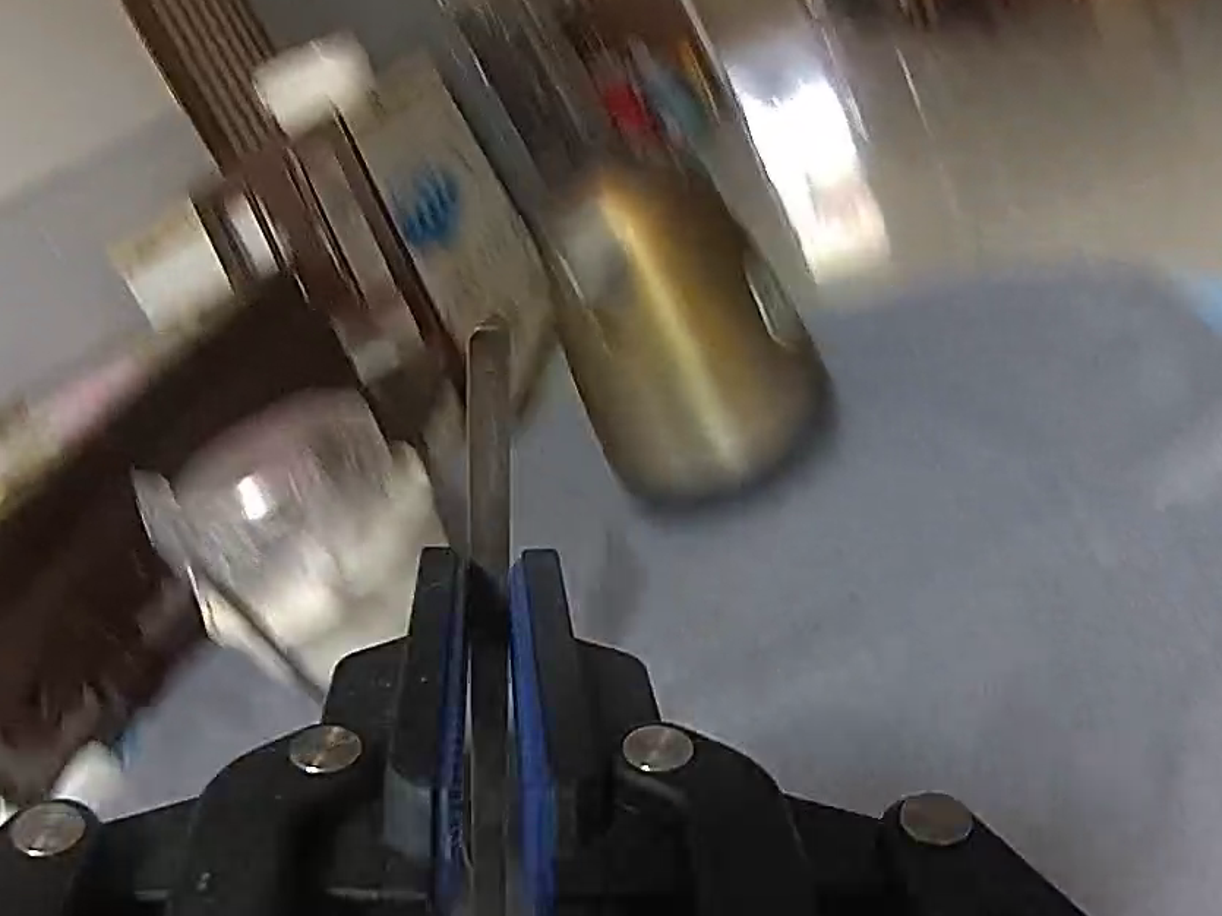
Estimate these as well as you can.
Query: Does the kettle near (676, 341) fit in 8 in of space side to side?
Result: Yes
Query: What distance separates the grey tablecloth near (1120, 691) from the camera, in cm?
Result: The camera is 26.6 cm from the grey tablecloth near (1120, 691).
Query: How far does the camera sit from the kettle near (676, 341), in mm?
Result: That's 500 mm.
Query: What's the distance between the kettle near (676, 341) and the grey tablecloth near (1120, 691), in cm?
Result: Around 30.4 cm.
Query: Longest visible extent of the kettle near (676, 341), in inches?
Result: I'd guess 8.3 in.
